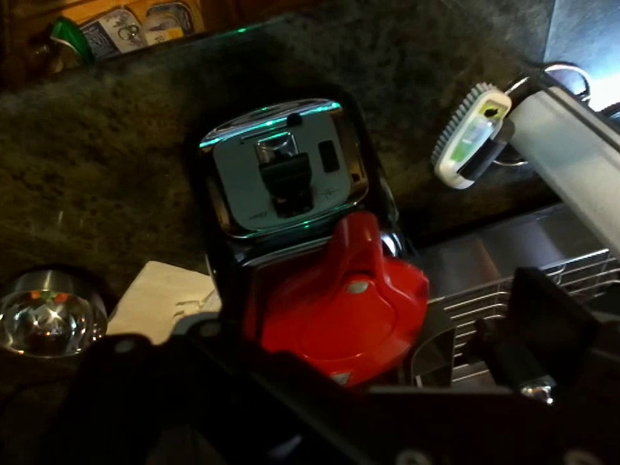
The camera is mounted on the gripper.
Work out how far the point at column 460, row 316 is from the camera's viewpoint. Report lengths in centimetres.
In this image, the depth of the point at column 460, row 316 is roughly 56.7cm.
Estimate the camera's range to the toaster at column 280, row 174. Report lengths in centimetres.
The camera sees the toaster at column 280, row 174 at a depth of 33.5cm.
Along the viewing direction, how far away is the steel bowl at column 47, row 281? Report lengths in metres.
The estimated depth of the steel bowl at column 47, row 281 from the camera is 0.500m.
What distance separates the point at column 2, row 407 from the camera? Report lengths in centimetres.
Along the camera's viewing axis, the point at column 2, row 407 is 68.7cm out.
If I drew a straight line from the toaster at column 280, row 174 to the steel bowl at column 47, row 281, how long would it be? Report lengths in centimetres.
The 3D distance between the toaster at column 280, row 174 and the steel bowl at column 47, row 281 comes to 32.4cm.
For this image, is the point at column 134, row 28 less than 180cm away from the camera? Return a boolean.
true
